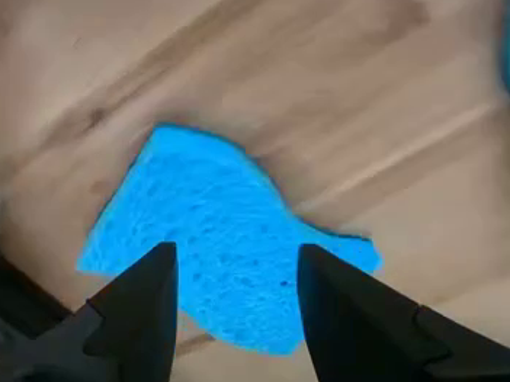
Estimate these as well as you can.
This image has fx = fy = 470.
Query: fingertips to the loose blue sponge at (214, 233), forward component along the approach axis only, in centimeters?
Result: 7.1 centimeters.
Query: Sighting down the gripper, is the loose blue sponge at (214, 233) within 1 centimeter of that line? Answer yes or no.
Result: No.
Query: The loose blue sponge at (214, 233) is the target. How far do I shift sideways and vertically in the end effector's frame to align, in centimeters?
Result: 0.6 centimeters left, 2.5 centimeters down.
